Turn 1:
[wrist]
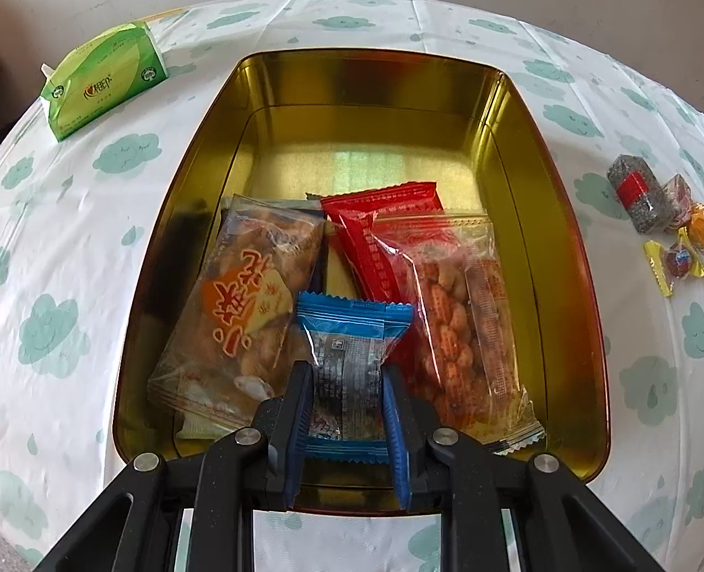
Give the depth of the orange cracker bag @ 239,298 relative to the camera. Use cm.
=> 12.1
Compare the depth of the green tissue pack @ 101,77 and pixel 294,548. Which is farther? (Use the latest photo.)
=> green tissue pack @ 101,77
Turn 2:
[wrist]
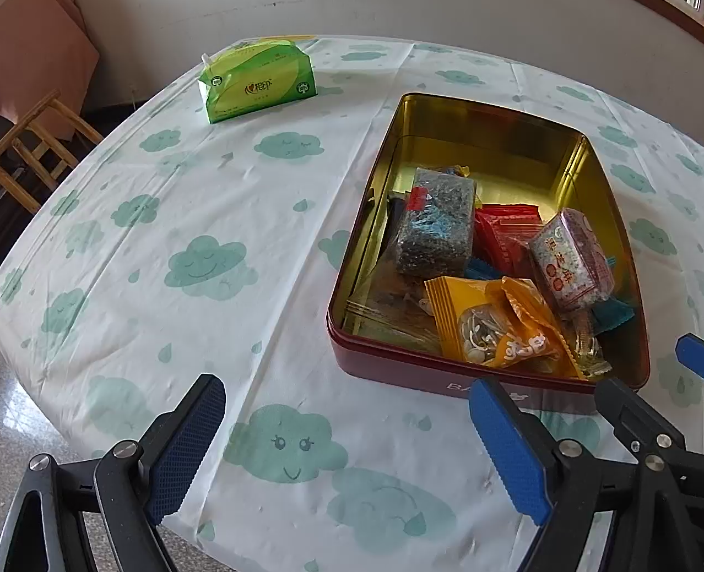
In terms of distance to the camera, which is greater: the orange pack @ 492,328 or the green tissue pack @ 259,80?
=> green tissue pack
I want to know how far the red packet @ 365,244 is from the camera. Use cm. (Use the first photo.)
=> 14.7
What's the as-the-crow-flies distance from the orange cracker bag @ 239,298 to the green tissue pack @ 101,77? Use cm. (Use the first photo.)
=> 28.9
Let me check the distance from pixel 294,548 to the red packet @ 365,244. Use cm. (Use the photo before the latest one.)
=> 13.9
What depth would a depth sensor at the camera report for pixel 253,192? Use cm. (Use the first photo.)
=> 19.0
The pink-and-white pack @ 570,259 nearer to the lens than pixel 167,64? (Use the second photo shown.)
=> yes
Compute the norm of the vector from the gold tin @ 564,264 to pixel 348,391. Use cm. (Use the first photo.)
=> 10.8
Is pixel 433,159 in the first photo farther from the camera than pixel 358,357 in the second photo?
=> yes
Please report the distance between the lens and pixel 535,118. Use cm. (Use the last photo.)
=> 24.2
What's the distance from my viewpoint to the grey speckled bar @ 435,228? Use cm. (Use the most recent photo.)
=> 15.8
